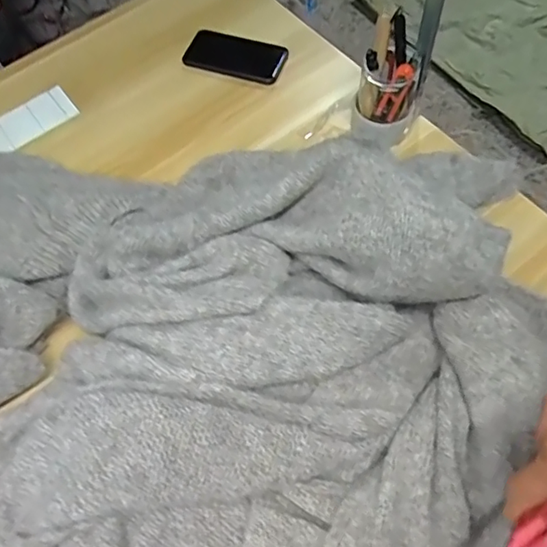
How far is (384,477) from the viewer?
42.9 centimetres

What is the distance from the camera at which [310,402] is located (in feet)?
1.525

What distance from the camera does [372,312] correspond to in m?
0.486

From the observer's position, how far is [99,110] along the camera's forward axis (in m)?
0.820

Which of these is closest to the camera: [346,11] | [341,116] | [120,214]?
[120,214]

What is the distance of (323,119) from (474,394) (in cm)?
45.4

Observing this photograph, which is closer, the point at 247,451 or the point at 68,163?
the point at 247,451

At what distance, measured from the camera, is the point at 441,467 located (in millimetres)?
432

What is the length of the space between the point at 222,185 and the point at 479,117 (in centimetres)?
117.6

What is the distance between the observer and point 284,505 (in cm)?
44.4

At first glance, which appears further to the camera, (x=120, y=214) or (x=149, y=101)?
(x=149, y=101)

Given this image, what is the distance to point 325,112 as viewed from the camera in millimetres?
759

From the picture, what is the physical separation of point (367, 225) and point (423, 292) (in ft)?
0.278

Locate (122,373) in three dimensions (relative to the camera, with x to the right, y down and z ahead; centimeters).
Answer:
(-13.4, 8.8, 46.8)

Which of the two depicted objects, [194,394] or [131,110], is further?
[131,110]

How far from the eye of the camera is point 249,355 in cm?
47.3

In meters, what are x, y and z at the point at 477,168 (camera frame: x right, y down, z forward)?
(0.266, -0.137, 0.688)

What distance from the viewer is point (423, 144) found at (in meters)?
0.747

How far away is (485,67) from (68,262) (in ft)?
4.964

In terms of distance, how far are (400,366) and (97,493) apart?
29.1 cm

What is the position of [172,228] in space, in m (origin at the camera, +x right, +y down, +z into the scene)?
(-0.107, -0.047, 0.557)

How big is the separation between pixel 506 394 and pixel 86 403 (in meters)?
0.359

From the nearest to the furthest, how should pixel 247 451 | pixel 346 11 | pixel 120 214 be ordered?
pixel 247 451, pixel 120 214, pixel 346 11
